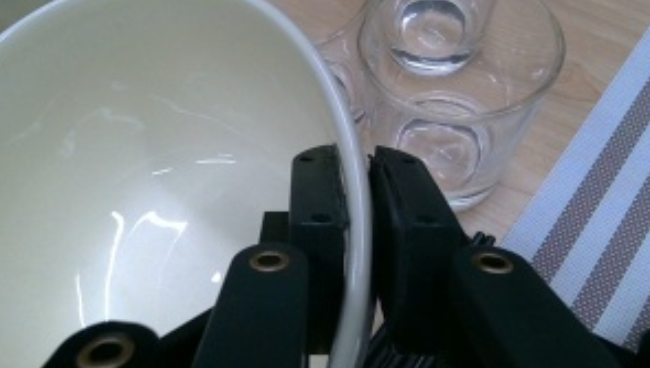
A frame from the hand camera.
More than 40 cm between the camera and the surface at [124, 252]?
No
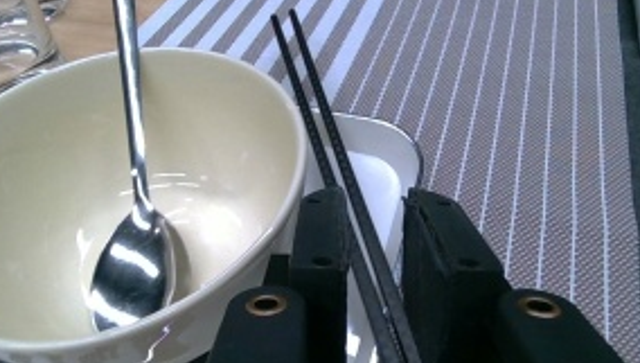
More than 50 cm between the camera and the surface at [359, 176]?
No
